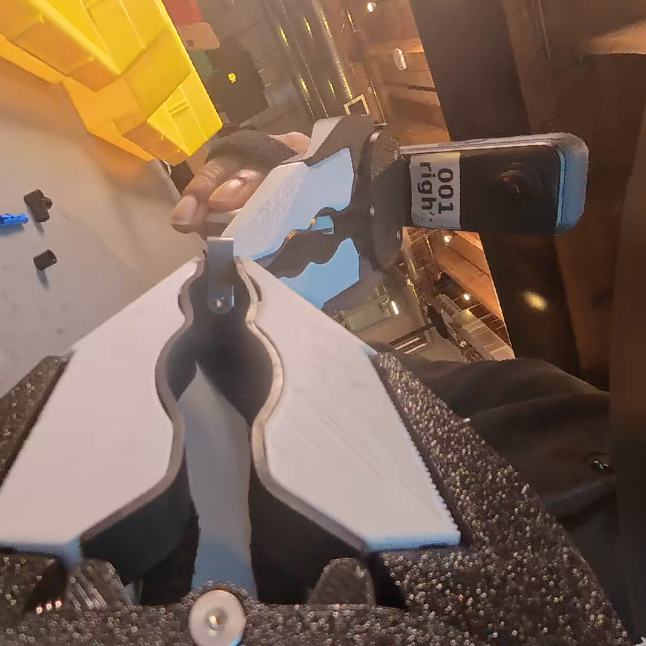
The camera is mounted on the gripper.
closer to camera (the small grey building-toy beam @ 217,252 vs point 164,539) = point 164,539
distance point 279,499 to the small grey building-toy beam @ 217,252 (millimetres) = 78
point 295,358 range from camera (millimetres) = 96
